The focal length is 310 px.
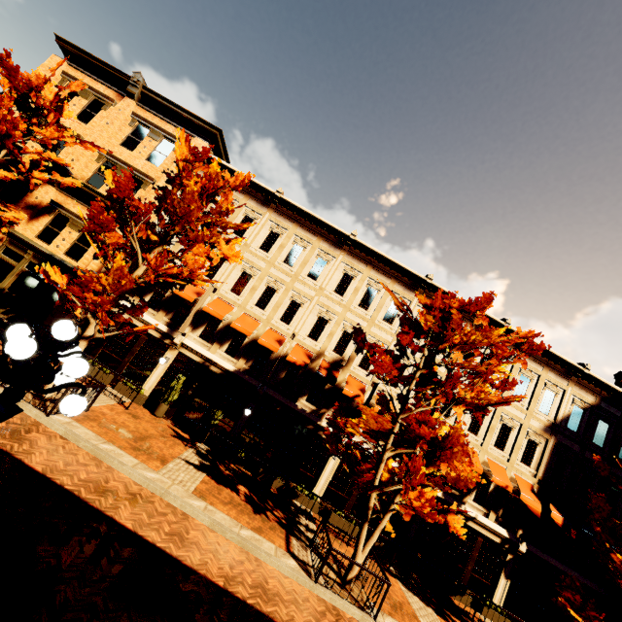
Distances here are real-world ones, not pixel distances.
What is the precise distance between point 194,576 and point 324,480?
9.65m

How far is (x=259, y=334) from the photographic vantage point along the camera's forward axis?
55.0 ft

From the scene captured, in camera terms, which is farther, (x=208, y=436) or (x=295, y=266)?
(x=295, y=266)

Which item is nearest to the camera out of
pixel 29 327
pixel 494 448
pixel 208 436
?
pixel 29 327

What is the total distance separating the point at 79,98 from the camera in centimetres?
1861

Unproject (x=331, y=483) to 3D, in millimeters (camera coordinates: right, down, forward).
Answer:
(1049, 8663, 15617)

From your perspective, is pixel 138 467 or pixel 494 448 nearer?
pixel 138 467

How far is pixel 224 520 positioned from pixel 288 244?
1362 cm

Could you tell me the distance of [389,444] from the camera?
10523mm

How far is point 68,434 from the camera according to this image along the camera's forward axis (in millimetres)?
9070

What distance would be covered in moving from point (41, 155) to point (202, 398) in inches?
538

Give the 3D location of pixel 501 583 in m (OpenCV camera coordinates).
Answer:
(9.29, 13.33, 15.20)

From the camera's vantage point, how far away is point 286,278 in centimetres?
1767

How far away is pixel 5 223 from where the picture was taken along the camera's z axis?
14469mm

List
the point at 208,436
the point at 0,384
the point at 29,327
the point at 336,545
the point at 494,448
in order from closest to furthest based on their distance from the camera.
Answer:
the point at 29,327, the point at 0,384, the point at 336,545, the point at 208,436, the point at 494,448

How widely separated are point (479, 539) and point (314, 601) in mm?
11627

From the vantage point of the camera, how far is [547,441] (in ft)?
55.6

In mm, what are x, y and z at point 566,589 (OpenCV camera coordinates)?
(9267, 10114, 11297)

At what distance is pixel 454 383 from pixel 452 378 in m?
0.24

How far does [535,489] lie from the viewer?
16.3 metres

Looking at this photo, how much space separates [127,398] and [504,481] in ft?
60.0

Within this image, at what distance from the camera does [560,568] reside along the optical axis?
15.3 m

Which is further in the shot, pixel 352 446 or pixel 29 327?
pixel 352 446
